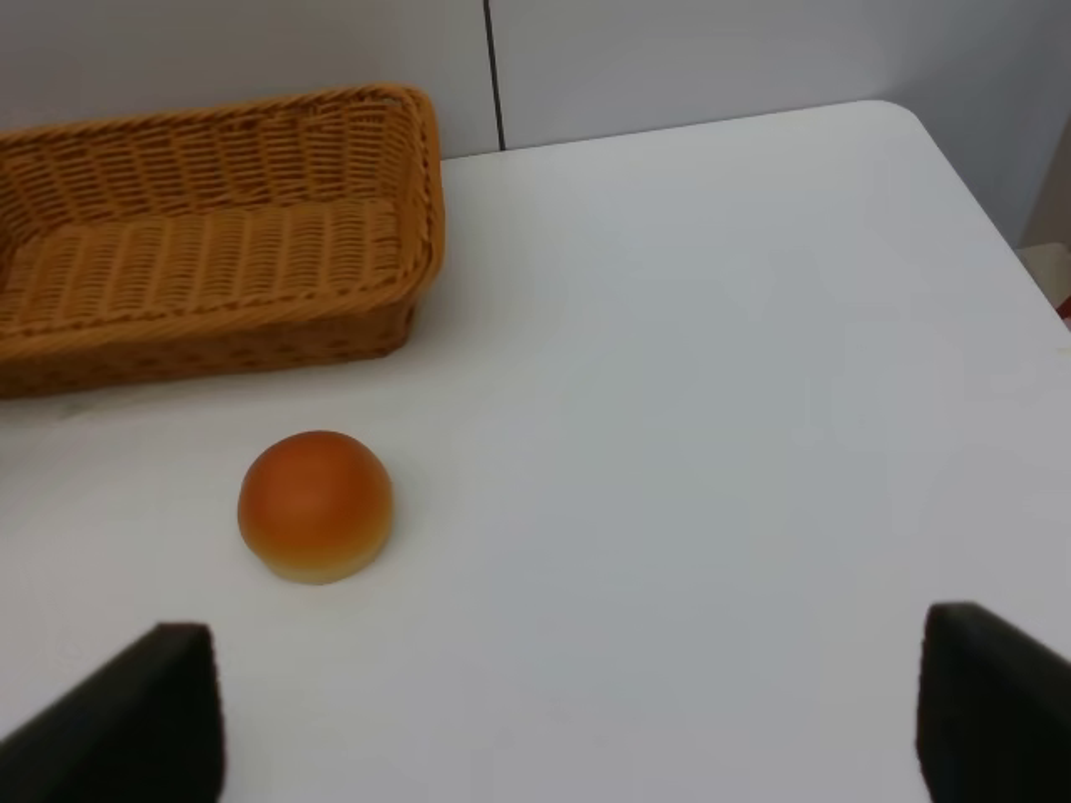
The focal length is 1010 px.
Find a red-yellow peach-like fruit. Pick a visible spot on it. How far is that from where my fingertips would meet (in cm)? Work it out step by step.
Where the fingertips would meet: pixel (572, 667), depth: about 12.0 cm
Red-yellow peach-like fruit: pixel (315, 506), depth: about 42.2 cm
Ahead = object depth - fingertip depth = 42.2 - 12.0 = 30.2 cm
Right of the fingertips: about -9.6 cm
Down from the fingertips: about 1.0 cm
Distance = sqrt(ahead^2 + right^2 + down^2) = sqrt(30.2^2 + (-9.6)^2 + 1.0^2) = 31.7 cm
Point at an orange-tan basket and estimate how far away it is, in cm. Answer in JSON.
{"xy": [218, 327], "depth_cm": 47.7}
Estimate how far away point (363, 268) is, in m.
0.578
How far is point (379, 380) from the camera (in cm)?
53.1
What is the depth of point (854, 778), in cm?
37.0
